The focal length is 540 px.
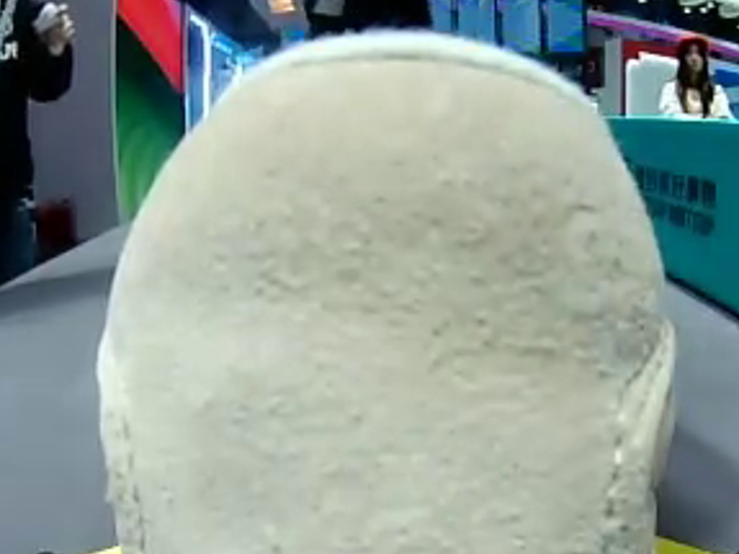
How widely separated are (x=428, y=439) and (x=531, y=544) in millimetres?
16

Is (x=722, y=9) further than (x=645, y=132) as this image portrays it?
Yes

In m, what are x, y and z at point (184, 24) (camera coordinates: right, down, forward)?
(-2.002, -2.755, 5.231)

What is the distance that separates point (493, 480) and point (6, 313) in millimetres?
447

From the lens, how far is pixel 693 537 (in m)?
0.133

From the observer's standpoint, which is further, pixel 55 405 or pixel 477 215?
pixel 55 405

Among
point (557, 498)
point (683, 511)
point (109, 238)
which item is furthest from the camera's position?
point (109, 238)

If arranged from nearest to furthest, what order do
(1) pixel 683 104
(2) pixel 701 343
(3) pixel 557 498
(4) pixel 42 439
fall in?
(3) pixel 557 498
(4) pixel 42 439
(2) pixel 701 343
(1) pixel 683 104

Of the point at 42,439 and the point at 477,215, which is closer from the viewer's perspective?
the point at 477,215

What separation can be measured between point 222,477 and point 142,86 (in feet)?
17.972

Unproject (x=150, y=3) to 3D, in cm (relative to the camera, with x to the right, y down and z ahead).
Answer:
(-218.7, -276.7, 467.6)

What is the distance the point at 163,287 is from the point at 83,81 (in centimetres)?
518.3

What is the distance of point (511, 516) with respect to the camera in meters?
0.049

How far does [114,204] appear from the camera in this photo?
446.1 centimetres

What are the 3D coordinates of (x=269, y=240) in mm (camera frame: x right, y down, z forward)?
(-10, -4, 55)

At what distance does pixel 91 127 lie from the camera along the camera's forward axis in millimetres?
4292

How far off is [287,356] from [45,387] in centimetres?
25.5

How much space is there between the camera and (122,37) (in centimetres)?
434.2

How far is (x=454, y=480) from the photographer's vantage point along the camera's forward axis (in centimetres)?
4.9

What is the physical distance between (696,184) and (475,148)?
0.416 m

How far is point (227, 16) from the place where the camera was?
5906 millimetres

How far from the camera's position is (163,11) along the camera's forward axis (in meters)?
4.885

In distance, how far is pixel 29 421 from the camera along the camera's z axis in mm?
212
